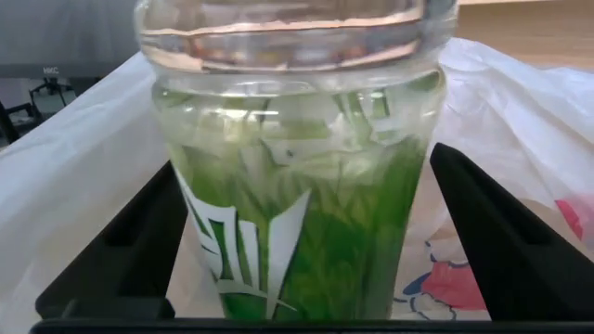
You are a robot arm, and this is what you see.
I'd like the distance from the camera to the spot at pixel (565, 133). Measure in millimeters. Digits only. 163
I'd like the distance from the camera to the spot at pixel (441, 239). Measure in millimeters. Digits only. 216
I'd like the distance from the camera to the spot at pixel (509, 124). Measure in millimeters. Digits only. 174
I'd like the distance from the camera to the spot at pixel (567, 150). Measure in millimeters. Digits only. 164
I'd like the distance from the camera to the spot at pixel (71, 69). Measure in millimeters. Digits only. 378
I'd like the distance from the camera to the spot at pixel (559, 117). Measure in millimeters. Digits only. 163
